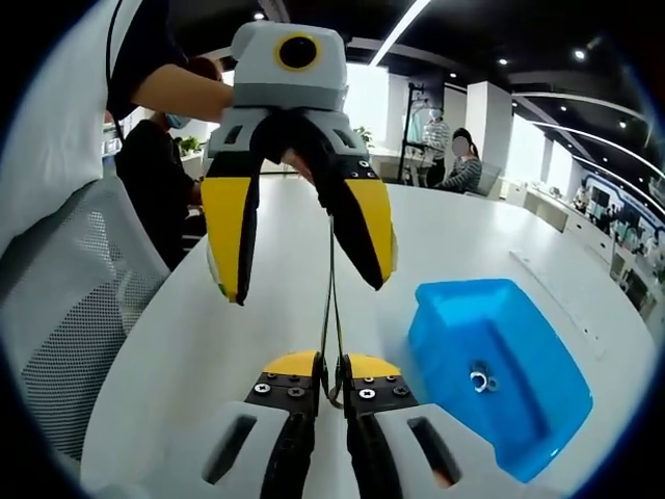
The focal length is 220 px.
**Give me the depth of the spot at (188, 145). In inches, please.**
104.0in

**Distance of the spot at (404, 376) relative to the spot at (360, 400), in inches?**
3.9in

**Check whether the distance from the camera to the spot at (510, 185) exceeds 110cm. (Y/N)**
Y

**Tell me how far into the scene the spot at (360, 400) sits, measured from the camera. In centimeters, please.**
6.6cm

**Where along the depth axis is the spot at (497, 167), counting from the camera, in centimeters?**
164.7cm

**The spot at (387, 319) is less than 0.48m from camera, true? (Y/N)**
Y

